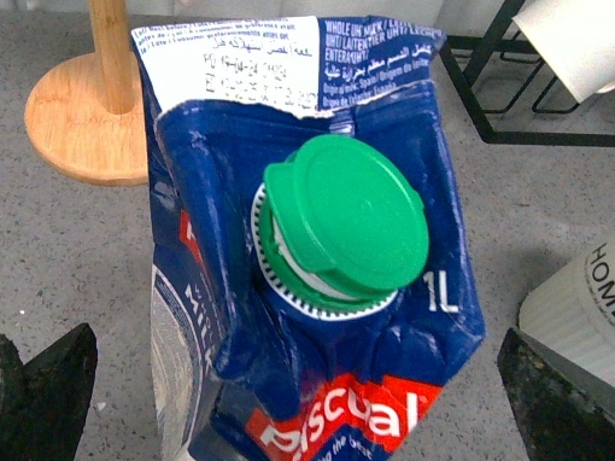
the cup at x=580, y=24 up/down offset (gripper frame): up by 4.2 cm
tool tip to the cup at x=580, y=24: 34.1 cm
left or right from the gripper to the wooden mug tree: left
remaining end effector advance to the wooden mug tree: 25.5 cm
